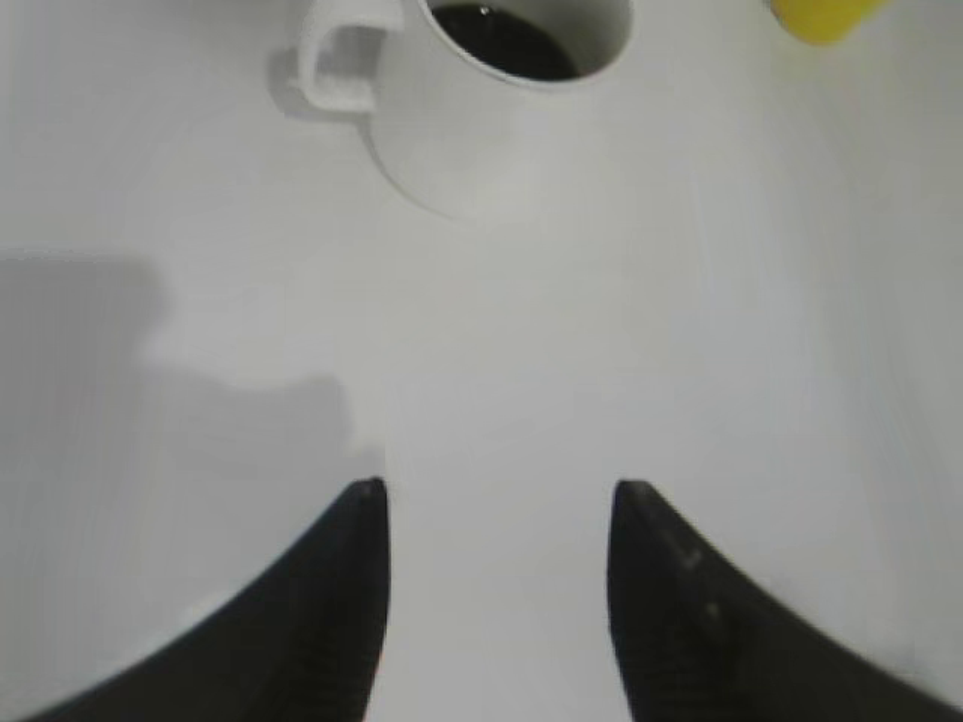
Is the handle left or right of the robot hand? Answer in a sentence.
The handle lies to the gripper's left.
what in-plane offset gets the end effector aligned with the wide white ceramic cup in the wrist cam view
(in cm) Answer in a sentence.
The lateral and vertical move bringing the gripper in line with the wide white ceramic cup is 0.7 centimetres left and 4.4 centimetres up.
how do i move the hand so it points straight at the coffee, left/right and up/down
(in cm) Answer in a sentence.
To aim the arm at the coffee, jog it 0.4 centimetres right and 7.7 centimetres up.
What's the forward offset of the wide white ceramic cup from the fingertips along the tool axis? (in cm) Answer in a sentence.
The remaining forward travel before the fingers are even with the wide white ceramic cup is 17.2 centimetres.
